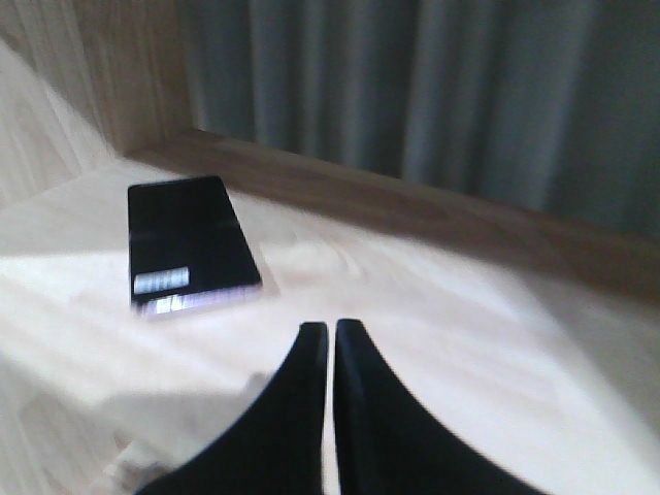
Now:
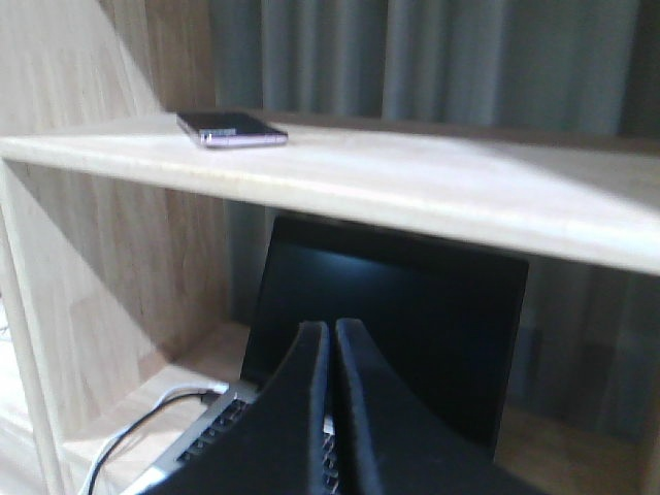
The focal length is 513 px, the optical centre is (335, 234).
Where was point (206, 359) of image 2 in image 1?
hidden
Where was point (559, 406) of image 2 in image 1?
out of view
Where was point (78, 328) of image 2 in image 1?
[29, 434]
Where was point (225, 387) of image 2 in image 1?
hidden
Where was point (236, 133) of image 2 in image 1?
[188, 282]
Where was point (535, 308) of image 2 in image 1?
hidden
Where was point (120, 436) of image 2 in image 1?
out of view
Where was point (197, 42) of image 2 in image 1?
[162, 54]
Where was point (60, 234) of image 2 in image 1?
out of view
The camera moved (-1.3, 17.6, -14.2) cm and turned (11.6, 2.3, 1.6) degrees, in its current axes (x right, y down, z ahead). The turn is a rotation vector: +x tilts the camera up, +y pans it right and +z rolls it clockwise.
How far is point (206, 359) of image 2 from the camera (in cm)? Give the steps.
In image 1: hidden, so can't triangulate
Estimated depth: about 69.6 cm
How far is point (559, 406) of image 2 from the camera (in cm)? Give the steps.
In image 1: out of view, so can't triangulate
Estimated depth: about 63.5 cm
